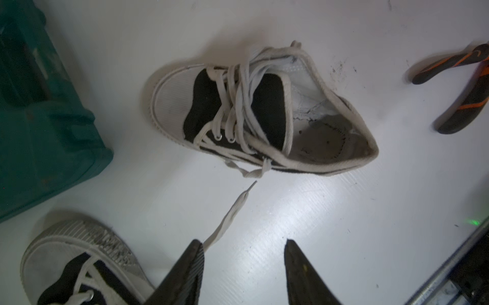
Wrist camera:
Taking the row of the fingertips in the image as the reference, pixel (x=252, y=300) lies below it.
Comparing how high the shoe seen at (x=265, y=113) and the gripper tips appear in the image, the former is higher.
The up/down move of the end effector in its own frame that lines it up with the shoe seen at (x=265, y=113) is 5.1 cm up.
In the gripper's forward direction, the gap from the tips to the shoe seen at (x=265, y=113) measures 7.8 cm.
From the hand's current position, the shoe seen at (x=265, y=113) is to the right.
